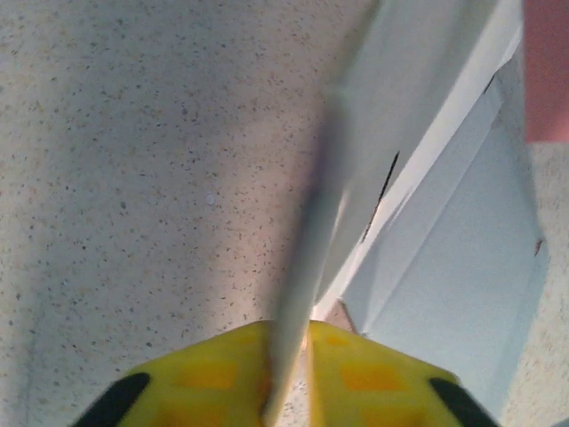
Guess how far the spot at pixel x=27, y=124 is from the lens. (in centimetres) 25.0
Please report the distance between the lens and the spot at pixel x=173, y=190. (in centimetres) 26.5
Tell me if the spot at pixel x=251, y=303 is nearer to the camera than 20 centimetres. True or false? false
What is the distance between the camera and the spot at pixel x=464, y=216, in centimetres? 30.4
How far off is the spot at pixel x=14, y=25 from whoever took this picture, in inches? 9.9
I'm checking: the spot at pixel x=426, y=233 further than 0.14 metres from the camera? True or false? true
